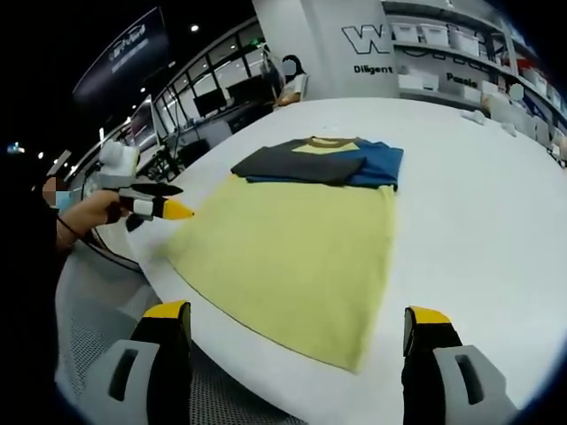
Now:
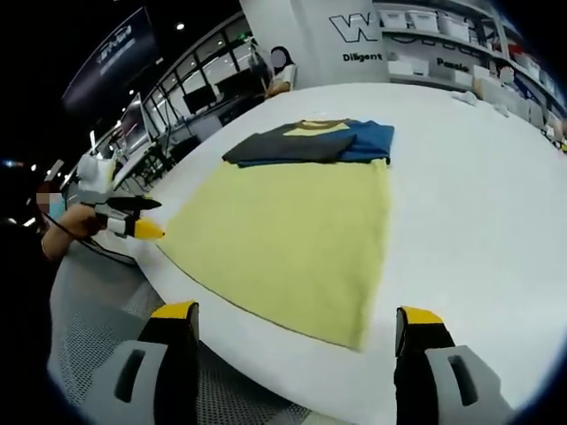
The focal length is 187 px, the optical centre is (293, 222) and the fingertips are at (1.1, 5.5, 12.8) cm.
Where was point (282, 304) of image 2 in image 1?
[283, 324]
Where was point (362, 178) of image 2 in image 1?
[370, 204]
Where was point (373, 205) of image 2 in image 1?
[379, 233]
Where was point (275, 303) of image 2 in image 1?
[277, 323]
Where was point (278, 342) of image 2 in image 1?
[278, 358]
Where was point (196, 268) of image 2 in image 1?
[202, 282]
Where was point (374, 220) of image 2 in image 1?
[379, 249]
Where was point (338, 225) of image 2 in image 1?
[344, 252]
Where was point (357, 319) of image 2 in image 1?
[357, 343]
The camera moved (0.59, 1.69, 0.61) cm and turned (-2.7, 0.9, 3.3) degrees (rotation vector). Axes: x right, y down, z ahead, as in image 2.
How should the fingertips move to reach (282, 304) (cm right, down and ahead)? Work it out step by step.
In image 1: (283, 324)
Lens distortion: too large to triangulate
Estimated depth ≈ 15.8 cm
Right of the camera ≈ -1.0 cm
Down from the camera ≈ 7.4 cm
Offset = (right, down, depth) - fingertips = (-1.0, 7.4, 15.8) - (1.1, 5.5, 12.8) = (-2.1, 1.9, 3.0) cm
If I closed now, would that point be between the fingertips? no
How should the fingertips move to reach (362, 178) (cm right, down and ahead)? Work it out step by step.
In image 1: (370, 204)
Lens distortion: too large to triangulate
Estimated depth ≈ 23.7 cm
Right of the camera ≈ 9.4 cm
Down from the camera ≈ -6.0 cm
Offset = (right, down, depth) - fingertips = (9.4, -6.0, 23.7) - (1.1, 5.5, 12.8) = (8.3, -11.5, 10.9) cm
If I closed now, would that point be between the fingertips? no
